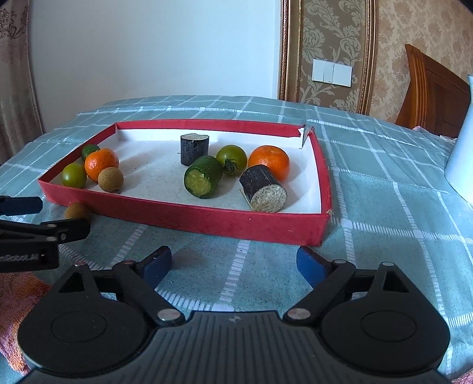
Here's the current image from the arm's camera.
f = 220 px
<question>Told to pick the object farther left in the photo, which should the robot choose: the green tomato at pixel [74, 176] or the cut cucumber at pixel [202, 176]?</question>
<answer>the green tomato</answer>
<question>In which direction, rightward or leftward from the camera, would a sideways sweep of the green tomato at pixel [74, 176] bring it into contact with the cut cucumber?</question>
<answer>rightward</answer>
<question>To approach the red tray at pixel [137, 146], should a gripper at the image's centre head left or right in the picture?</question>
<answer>left</answer>
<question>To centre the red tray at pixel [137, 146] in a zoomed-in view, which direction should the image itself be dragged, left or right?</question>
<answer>right</answer>
